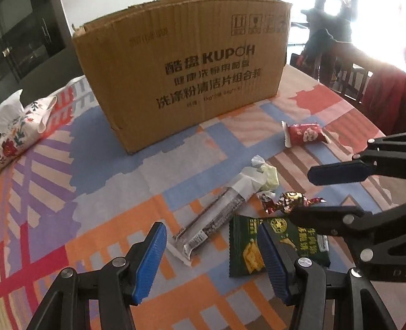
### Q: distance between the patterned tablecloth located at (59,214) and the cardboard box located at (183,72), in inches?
8.3 inches

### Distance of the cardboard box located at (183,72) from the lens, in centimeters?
16.7 centimeters

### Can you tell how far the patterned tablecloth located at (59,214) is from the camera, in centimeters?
17.5 centimeters

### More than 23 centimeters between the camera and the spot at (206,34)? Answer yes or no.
no

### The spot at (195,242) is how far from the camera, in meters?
0.135 meters

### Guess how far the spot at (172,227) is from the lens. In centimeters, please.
15.9 centimeters

